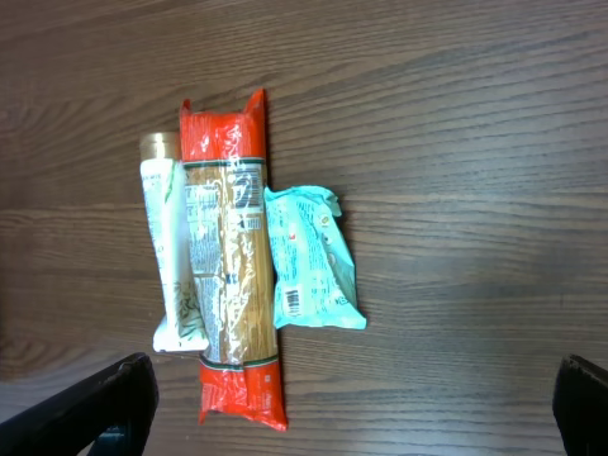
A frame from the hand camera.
To push the white printed tube off the farther of the photo's left and right edges, which side of it do I poke, left or right? Left
Which one, the white printed tube or the packet at column 316, row 297, is not the leftmost of the two? The packet
